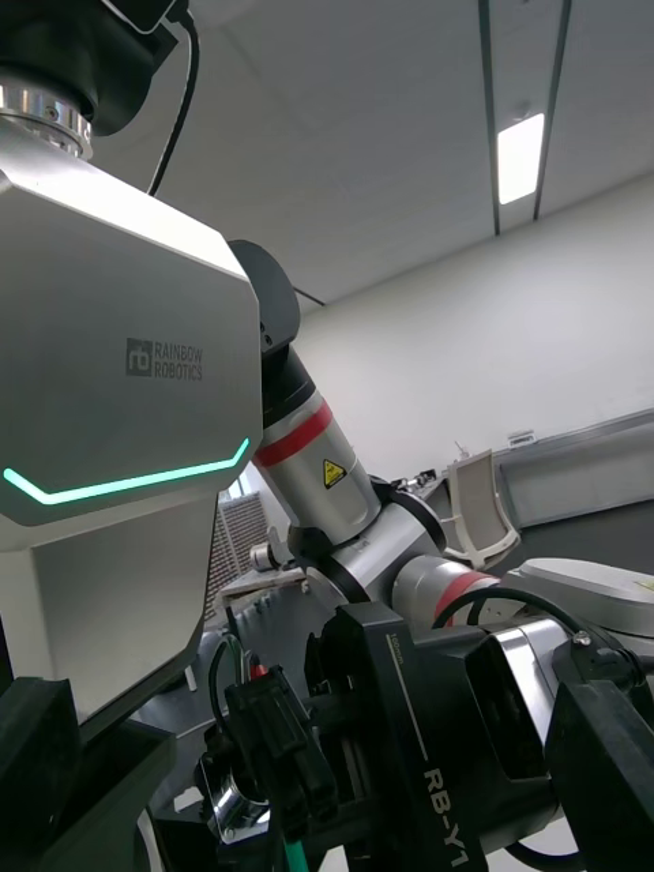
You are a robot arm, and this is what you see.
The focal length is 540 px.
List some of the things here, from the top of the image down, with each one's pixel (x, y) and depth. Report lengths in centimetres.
- rectangular ceiling light: [519, 145], 365.0 cm
- beige chair: [478, 532], 295.0 cm

